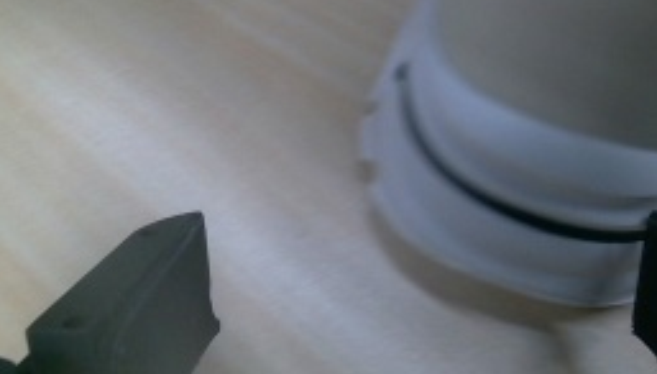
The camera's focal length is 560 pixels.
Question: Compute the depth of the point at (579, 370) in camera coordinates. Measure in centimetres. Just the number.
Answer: 11

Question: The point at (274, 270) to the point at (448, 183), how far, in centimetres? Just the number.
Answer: 5

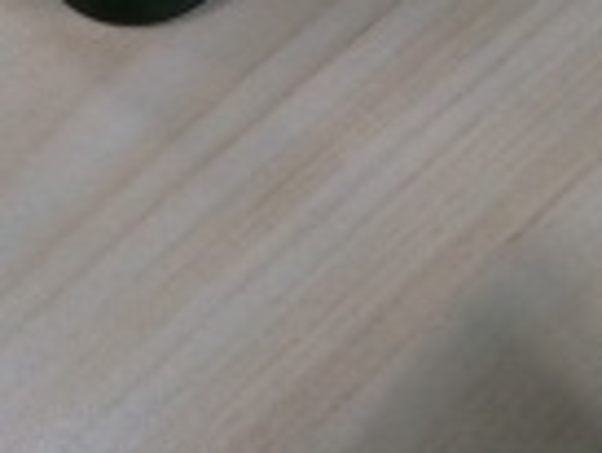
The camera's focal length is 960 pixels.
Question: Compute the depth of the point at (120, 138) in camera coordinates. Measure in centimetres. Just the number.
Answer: 11

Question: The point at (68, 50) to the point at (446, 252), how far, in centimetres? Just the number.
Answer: 5

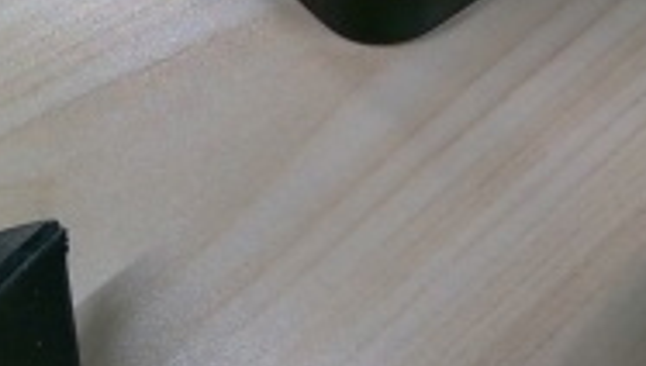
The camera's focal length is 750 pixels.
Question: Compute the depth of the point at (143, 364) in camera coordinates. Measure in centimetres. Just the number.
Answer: 10

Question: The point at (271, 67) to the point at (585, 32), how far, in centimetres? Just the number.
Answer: 5

